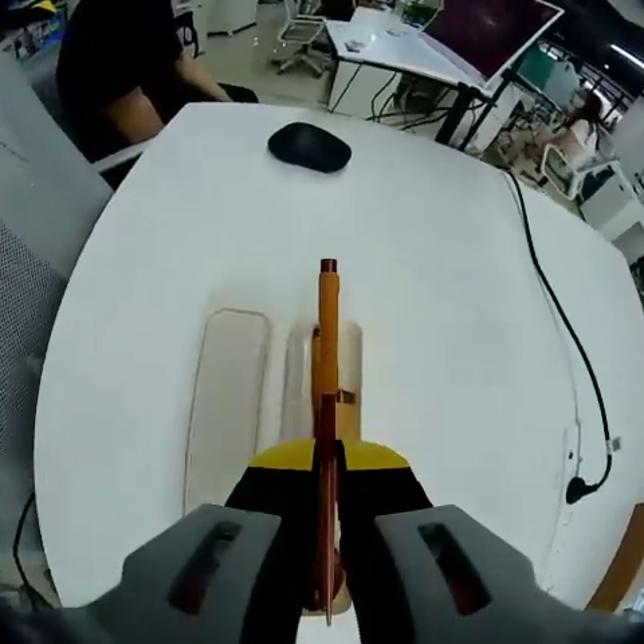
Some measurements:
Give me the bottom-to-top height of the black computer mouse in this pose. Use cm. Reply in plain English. It stands 3.0 centimeters high.
